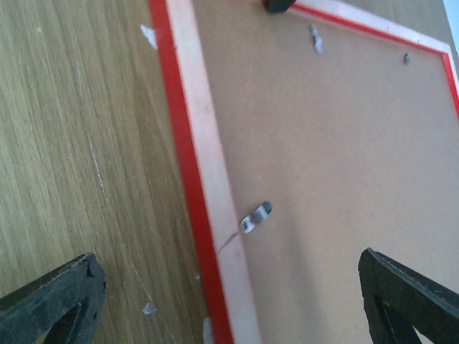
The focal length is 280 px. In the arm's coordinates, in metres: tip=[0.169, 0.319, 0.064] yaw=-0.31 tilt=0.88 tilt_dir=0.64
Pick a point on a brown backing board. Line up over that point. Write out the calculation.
Brown backing board: pixel (341, 135)
Going straight down, the gripper lands at: (170, 259)
Offset right in the picture ≈ 0.145 m
Offset up in the picture ≈ 0.092 m
Picture right, in the arm's axes = (cos(yaw), sin(yaw)) = (cos(-0.31), sin(-0.31)) = (0.952, -0.305)
Picture up, in the arm's axes = (-sin(yaw), cos(yaw)) = (0.305, 0.952)
Move = offset right × picture right + offset up × picture up = 0.145 × (0.952, -0.305) + 0.092 × (0.305, 0.952) = (0.166, 0.043) m
Goal = tip + move = (0.169, 0.319) + (0.166, 0.043) = (0.335, 0.362) m
Length of the move = √(0.166² + 0.043²) = 0.171 m
Lined up before moving (within 0.02 m)? 0.171 ≥ 0.02, so no
